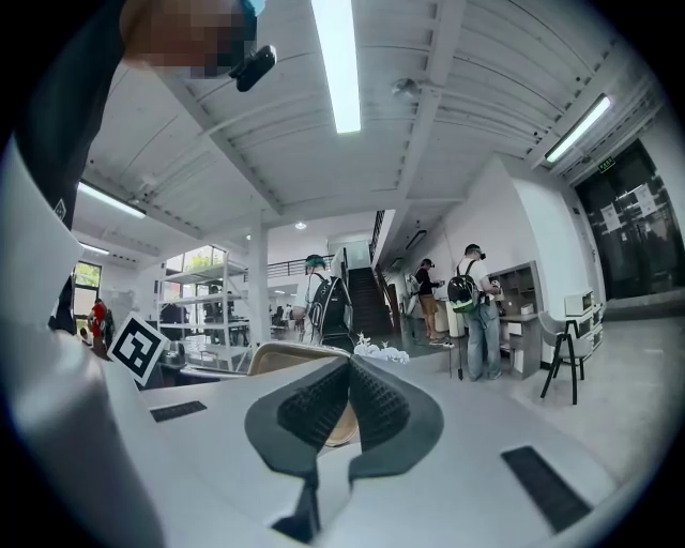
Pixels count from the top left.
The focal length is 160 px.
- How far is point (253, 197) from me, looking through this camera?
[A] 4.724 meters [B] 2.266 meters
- B
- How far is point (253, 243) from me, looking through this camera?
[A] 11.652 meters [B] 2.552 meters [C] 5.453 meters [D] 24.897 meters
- B
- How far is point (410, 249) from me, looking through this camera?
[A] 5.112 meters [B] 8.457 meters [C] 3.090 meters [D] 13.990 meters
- A
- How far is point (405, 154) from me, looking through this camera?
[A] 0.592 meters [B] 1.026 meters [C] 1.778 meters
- C
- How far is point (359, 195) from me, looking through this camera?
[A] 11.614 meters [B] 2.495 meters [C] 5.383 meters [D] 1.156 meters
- B
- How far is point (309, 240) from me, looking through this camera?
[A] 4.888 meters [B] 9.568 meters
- A
